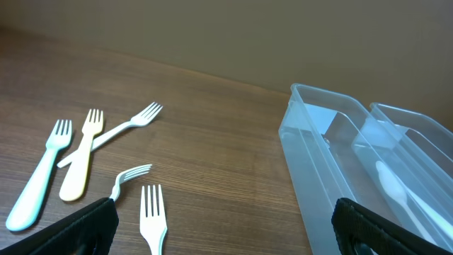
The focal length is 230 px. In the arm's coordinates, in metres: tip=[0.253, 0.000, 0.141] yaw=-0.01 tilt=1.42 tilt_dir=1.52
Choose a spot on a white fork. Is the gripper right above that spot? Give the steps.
White fork: at (142, 119)
Going straight down, the gripper lands: below the picture
Gap right in the picture ≈ -0.105 m
Gap up in the picture ≈ 0.258 m
Picture right, in the arm's axes = (cos(yaw), sin(yaw)) = (cos(-0.01), sin(-0.01)) = (1.000, -0.010)
Picture up, in the arm's axes = (-sin(yaw), cos(yaw)) = (0.010, 1.000)
Move = gap right * picture right + gap up * picture up = -0.105 * (1.000, -0.010) + 0.258 * (0.010, 1.000) = (-0.102, 0.259) m
New position = tip + move = (0.253, 0.000) + (-0.102, 0.259) = (0.151, 0.259) m
Distance to move = sqrt((-0.102)^2 + 0.259^2) = 0.278 m
Lined up (within 0.02 m)? 0.278 >= 0.02, so no
